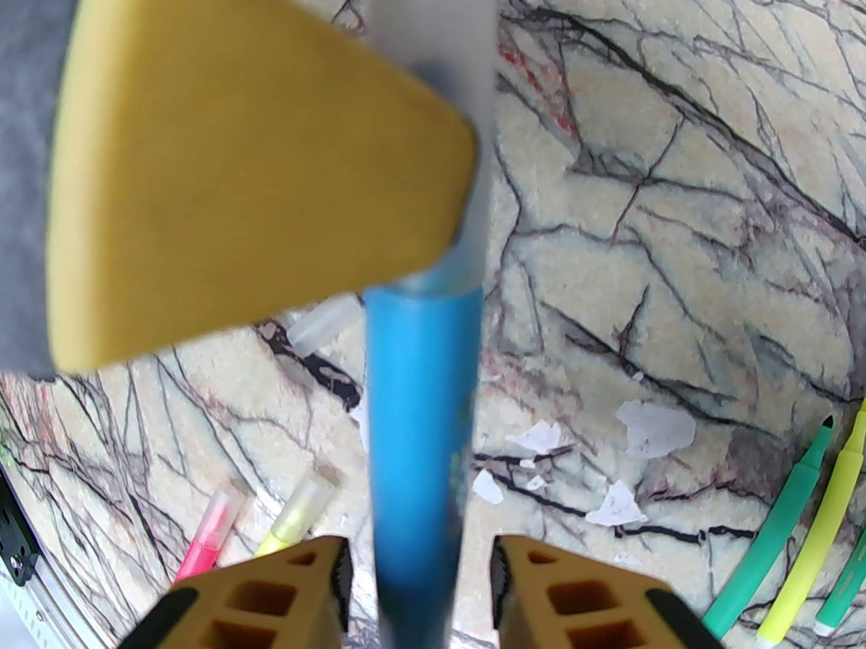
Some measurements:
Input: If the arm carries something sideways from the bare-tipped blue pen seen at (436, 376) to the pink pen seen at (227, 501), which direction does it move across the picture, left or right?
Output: left
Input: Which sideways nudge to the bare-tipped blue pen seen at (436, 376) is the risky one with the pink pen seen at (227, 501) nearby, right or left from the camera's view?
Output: left
